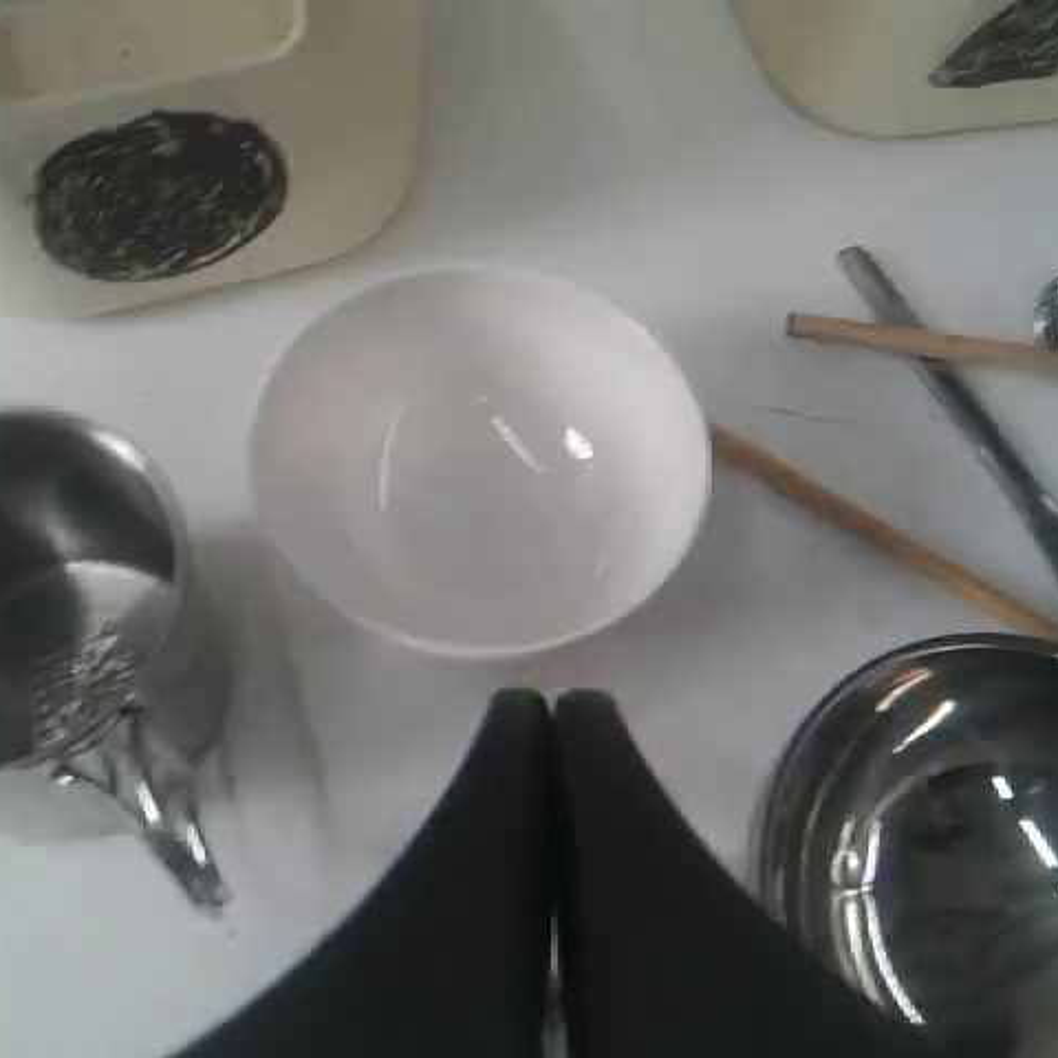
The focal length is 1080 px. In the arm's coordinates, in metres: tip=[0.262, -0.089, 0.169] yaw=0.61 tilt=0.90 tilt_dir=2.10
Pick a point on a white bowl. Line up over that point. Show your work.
White bowl: pixel (479, 452)
Going straight down, the gripper lands at: (471, 960)
Offset right in the image: about -0.003 m
Offset up in the image: about 0.141 m
Image right, in the arm's axes = (cos(yaw), sin(yaw)) = (cos(0.61), sin(0.61)) = (0.820, 0.573)
Image up, in the arm's axes = (-sin(yaw), cos(yaw)) = (-0.573, 0.820)
Move = offset right * image right + offset up * image up = -0.003 * (0.820, 0.573) + 0.141 * (-0.573, 0.820) = (-0.083, 0.114) m
New position = tip + move = (0.262, -0.089) + (-0.083, 0.114) = (0.179, 0.025) m
Length of the move = sqrt((-0.083)^2 + 0.114^2) = 0.141 m
Lined up already (within 0.02 m)? 0.141 >= 0.02, so no
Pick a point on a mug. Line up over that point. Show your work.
Mug: pixel (14, 598)
Going straight down, the gripper lands at: (471, 960)
Offset right in the image: about -0.123 m
Offset up in the image: about 0.085 m
Image right, in the arm's axes = (cos(yaw), sin(yaw)) = (cos(0.61), sin(0.61)) = (0.820, 0.573)
Image up, in the arm's axes = (-sin(yaw), cos(yaw)) = (-0.573, 0.820)
Move = offset right * image right + offset up * image up = -0.123 * (0.820, 0.573) + 0.085 * (-0.573, 0.820) = (-0.150, -0.001) m
New position = tip + move = (0.262, -0.089) + (-0.150, -0.001) = (0.112, -0.090) m
Length of the move = sqrt((-0.150)^2 + (-0.001)^2) = 0.150 m
Lined up already (within 0.02 m)? 0.150 >= 0.02, so no
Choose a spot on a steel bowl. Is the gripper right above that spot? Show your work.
Steel bowl: pixel (1003, 847)
Going straight down, the gripper lands at: (471, 960)
Offset right in the image: about 0.114 m
Offset up in the image: about 0.020 m
Image right, in the arm's axes = (cos(yaw), sin(yaw)) = (cos(0.61), sin(0.61)) = (0.820, 0.573)
Image up, in the arm's axes = (-sin(yaw), cos(yaw)) = (-0.573, 0.820)
Move = offset right * image right + offset up * image up = 0.114 * (0.820, 0.573) + 0.020 * (-0.573, 0.820) = (0.082, 0.082) m
New position = tip + move = (0.262, -0.089) + (0.082, 0.082) = (0.344, -0.007) m
Length of the move = sqrt(0.082^2 + 0.082^2) = 0.116 m
Lined up (within 0.02 m)? 0.116 >= 0.02, so no
